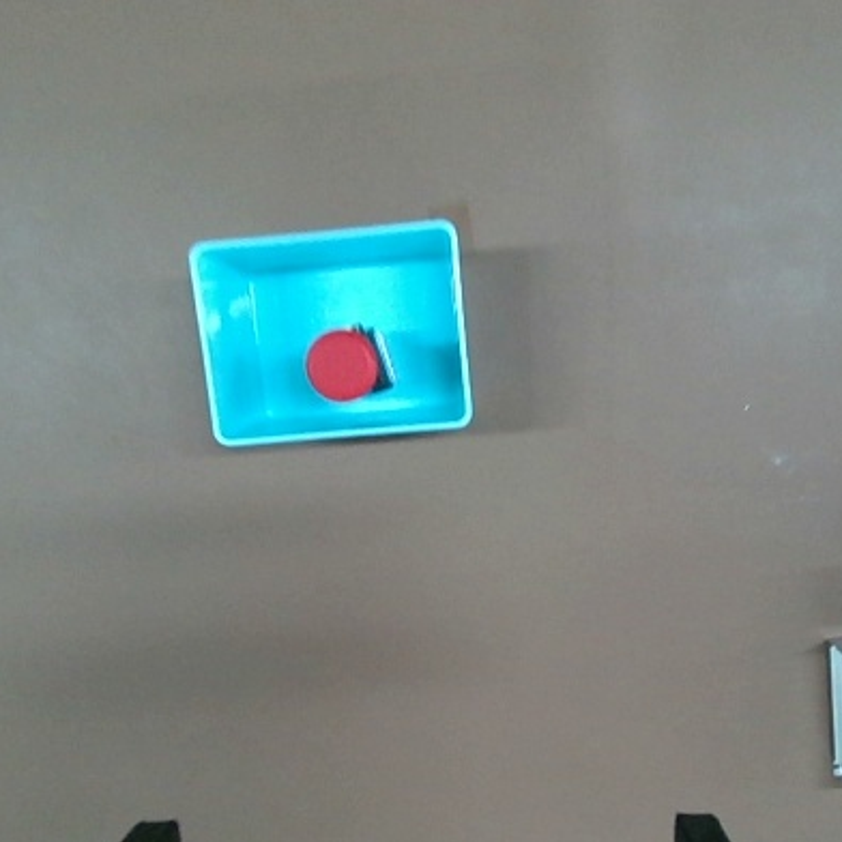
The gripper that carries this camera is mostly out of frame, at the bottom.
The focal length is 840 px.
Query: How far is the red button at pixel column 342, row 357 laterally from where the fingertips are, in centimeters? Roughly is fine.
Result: left 7 centimetres
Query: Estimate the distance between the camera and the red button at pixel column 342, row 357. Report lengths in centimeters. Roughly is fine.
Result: 44 centimetres
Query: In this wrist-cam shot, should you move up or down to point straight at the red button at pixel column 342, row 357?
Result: up
